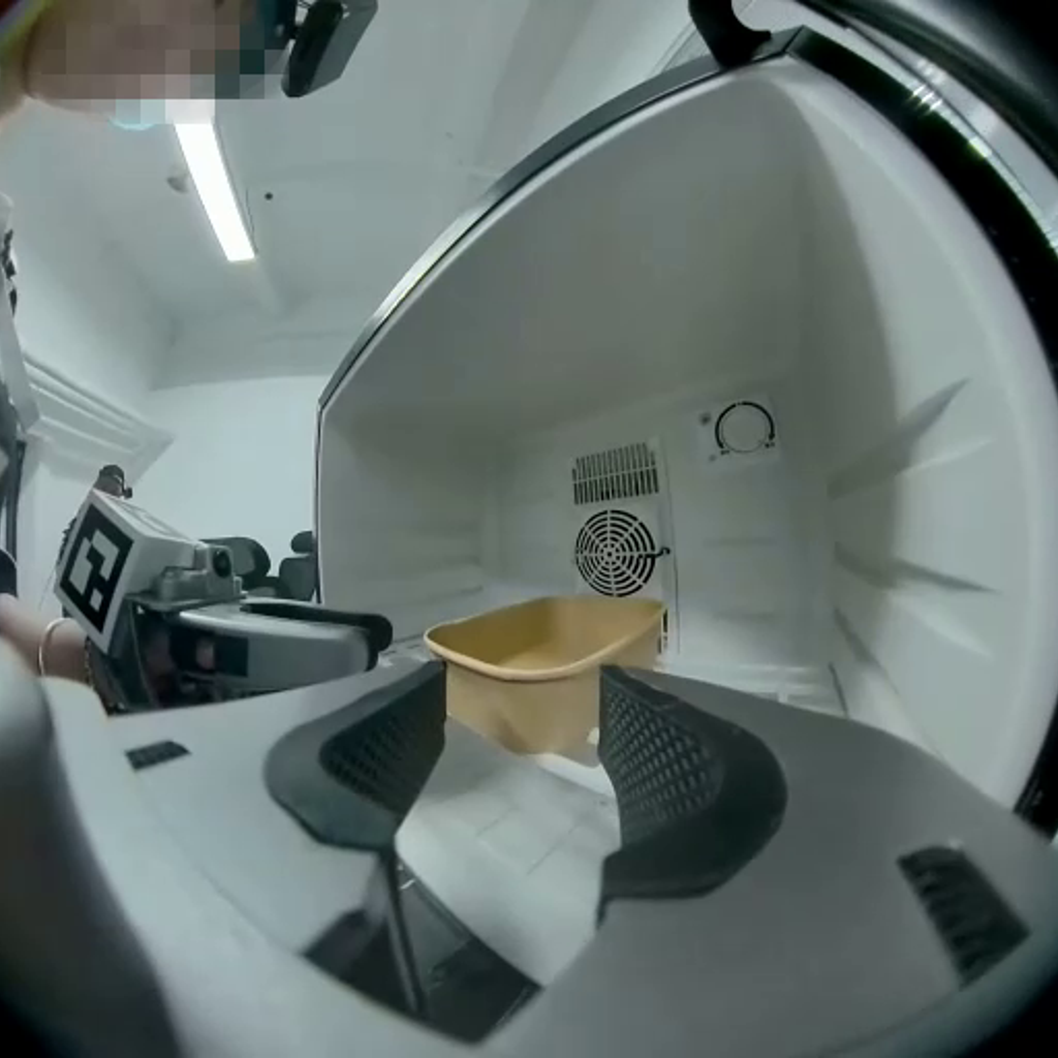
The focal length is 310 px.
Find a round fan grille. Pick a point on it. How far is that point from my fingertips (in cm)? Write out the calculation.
Where the fingertips would meet: at (501, 667), depth ~ 10.7 cm
Round fan grille: at (618, 552), depth ~ 27.5 cm
Forward = object depth - fingertip depth = 27.5 - 10.7 = 16.8 cm
Right of the fingertips ~ 9.6 cm
Down from the fingertips ~ -2.4 cm
Distance = sqrt(forward**2 + right**2 + down**2) = sqrt(16.8**2 + 9.6**2 + (-2.4)**2) = 19.5 cm
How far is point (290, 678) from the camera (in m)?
0.116
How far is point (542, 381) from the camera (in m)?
0.225
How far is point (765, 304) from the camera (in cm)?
11.9
